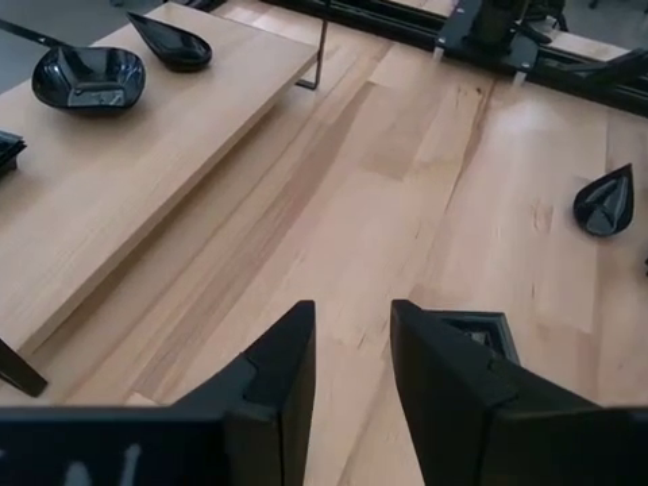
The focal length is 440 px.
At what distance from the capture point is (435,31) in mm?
589

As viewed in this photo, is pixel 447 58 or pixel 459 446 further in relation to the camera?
pixel 447 58

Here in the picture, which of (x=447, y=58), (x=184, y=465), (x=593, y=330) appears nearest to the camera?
(x=184, y=465)

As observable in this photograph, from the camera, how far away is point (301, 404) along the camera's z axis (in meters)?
0.078

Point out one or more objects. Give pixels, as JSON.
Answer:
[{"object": "square plate", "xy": [485, 331]}]

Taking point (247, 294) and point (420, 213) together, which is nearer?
point (247, 294)

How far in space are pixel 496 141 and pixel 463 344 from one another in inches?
17.55

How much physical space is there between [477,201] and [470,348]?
35.8 centimetres

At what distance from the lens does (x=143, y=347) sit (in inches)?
11.21

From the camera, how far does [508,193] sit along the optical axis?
16.60 inches

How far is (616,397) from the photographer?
0.300 m

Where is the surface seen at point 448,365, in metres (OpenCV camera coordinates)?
(0.020, 0.020, 0.070)

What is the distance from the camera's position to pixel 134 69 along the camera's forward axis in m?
0.363

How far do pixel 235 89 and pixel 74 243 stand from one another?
0.206 meters

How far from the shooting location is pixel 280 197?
15.18 inches

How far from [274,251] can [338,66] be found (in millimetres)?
300

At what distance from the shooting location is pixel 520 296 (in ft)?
1.136

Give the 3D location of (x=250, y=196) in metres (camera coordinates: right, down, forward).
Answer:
(-0.065, -0.041, 0.383)
